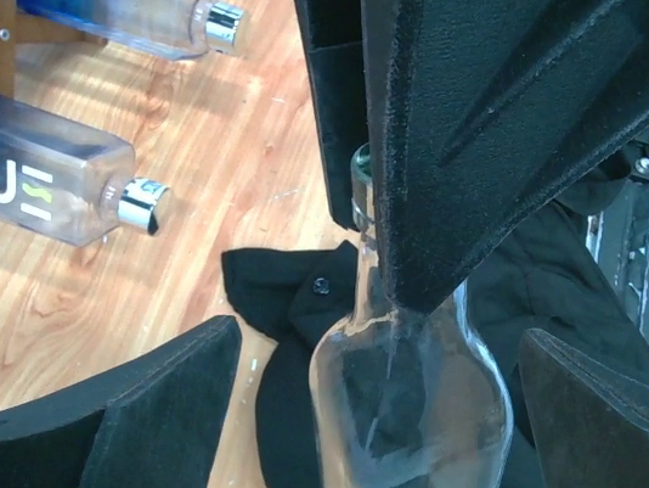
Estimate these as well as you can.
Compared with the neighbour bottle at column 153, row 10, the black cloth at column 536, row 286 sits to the right in the photo.
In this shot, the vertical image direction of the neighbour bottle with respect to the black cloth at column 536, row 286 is up.
